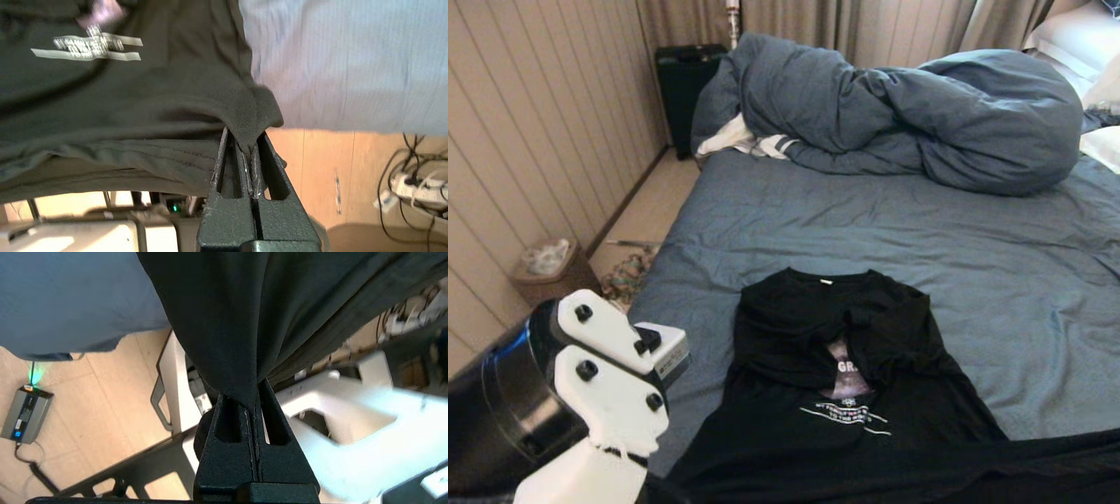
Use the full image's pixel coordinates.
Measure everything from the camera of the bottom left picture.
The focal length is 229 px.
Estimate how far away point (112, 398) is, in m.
0.90
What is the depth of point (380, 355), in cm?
38.3
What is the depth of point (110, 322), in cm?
36.7
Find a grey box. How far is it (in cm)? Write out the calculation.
Pixel: (24, 413)
Endpoints: (16, 441), (37, 387)
Size in pixels = √((37 - 16)² + (441 - 387)²) = 58 px
True size ≈ 22.2 cm
Distance from the camera = focal length × true size / size in pixels = 229 × 22.2 / 58 = 87.7 cm
